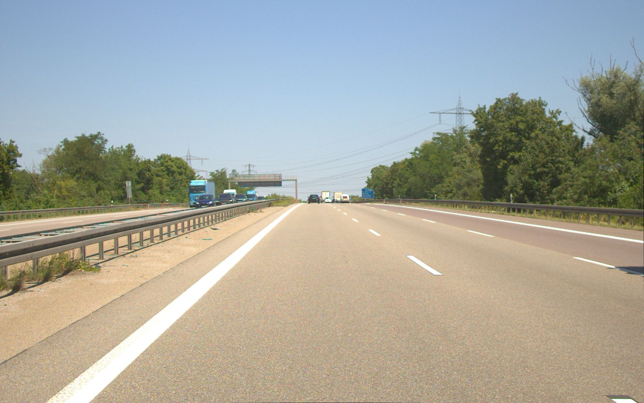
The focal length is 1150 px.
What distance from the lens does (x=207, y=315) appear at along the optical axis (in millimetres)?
13704

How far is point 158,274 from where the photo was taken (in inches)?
774

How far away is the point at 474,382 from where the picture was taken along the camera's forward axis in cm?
916

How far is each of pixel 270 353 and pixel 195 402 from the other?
2.44 metres

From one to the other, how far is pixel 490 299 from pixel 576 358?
217 inches

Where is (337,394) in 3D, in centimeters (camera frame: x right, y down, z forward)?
(13, 144, 845)

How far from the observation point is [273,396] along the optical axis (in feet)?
27.3

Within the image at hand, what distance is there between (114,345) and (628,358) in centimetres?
480

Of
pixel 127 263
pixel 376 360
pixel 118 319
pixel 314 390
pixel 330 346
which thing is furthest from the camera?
pixel 127 263

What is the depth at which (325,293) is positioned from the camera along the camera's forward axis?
1665 centimetres

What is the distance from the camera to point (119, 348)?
424 inches

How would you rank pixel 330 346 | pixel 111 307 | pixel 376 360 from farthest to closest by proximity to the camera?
pixel 111 307
pixel 330 346
pixel 376 360

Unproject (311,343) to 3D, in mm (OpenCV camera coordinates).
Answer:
(-86, 1423, 11255)

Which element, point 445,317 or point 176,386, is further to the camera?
point 445,317

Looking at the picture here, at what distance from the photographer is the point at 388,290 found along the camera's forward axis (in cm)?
1698

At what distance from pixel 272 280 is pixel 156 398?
34.7 ft

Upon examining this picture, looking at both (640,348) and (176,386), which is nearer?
(176,386)

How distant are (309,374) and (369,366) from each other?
0.65 meters

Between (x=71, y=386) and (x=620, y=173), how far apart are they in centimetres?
5969

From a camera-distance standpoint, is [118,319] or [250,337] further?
[118,319]

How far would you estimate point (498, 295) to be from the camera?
649 inches

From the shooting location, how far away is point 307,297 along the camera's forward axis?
1595 centimetres

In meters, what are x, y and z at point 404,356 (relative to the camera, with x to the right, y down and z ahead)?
(0.76, 1.43, 10.39)
